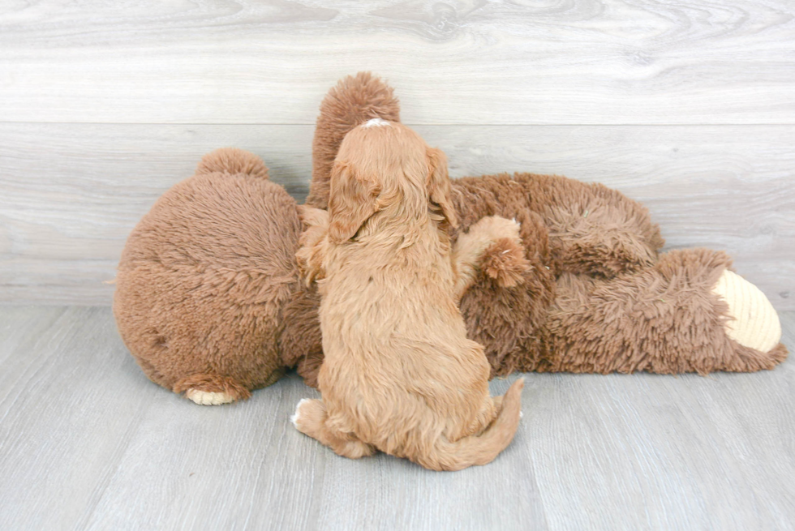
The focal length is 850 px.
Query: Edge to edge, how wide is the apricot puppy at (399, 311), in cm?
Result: Close to 17.5 centimetres.
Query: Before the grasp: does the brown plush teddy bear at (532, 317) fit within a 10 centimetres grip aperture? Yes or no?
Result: No
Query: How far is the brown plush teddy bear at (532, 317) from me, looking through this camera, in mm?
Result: Approximately 829 millimetres.
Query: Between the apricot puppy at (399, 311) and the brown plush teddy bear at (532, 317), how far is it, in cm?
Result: Straight line: 18.1 centimetres.
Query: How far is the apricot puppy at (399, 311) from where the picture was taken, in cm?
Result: Depth: 70.3 centimetres.
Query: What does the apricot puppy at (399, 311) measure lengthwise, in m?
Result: Somewhere around 0.290 metres.
